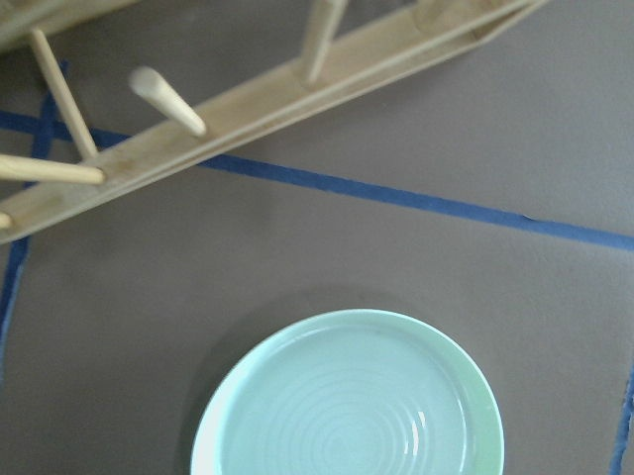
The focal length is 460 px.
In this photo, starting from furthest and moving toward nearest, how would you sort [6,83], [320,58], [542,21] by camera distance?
[542,21] > [6,83] > [320,58]

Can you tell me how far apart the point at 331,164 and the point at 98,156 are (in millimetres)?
129

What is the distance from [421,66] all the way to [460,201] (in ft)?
0.285

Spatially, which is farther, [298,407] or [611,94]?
[611,94]

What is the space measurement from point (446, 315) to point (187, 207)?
0.175 m

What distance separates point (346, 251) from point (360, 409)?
0.323 feet

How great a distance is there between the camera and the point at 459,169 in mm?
292

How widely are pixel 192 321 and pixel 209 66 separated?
0.495 ft

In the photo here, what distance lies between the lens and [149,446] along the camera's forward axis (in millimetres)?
274

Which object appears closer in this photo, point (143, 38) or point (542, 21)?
point (143, 38)

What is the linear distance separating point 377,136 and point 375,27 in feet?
0.267

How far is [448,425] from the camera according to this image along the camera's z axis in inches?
11.62

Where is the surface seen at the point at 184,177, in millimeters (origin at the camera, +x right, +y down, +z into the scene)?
(-78, -37, 271)

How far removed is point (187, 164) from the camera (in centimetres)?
24.9

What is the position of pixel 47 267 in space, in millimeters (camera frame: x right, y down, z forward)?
(-155, 16, 264)

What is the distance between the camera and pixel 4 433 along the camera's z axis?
0.264 meters

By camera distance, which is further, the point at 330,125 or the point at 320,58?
the point at 330,125

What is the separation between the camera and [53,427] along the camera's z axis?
0.875ft

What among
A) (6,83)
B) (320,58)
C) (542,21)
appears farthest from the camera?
(542,21)

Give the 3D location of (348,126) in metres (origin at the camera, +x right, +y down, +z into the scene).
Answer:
(0.019, -0.070, 0.282)

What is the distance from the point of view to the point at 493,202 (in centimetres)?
29.6

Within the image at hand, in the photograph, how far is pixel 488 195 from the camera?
296 millimetres

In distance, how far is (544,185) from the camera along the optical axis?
0.300 m
